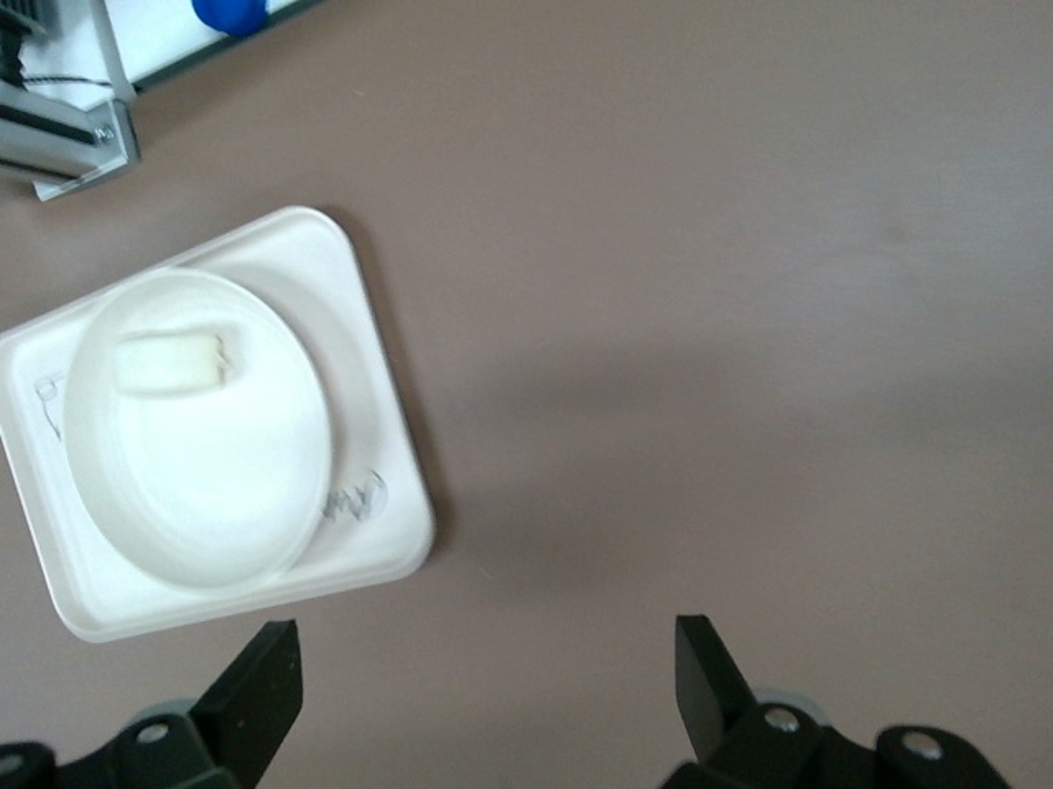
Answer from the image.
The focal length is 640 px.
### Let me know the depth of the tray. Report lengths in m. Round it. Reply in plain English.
The tray has a depth from the camera of 0.37 meters.

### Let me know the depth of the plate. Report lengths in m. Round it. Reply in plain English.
The plate has a depth from the camera of 0.42 meters.

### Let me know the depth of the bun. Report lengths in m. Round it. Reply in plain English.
The bun has a depth from the camera of 0.38 meters.

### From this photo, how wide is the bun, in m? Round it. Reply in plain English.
The physical width of the bun comes out to 0.04 meters.

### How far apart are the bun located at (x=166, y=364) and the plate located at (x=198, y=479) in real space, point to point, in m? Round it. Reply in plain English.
From the bun to the plate it is 0.08 meters.

